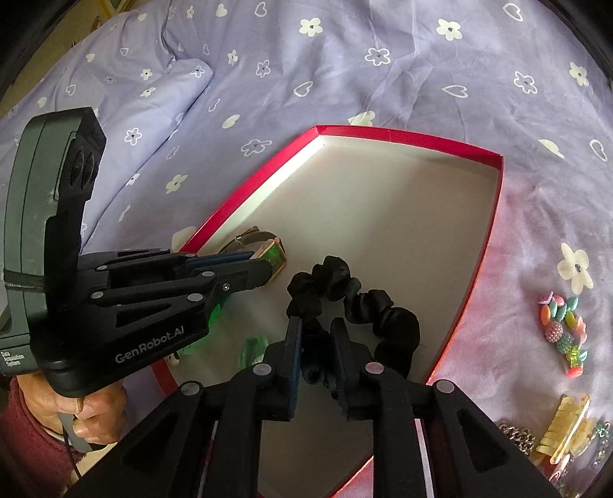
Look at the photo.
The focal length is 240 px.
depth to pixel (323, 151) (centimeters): 24.8
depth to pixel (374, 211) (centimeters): 17.8
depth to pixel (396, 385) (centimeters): 6.6
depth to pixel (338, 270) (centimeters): 13.3
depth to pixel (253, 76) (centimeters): 37.2
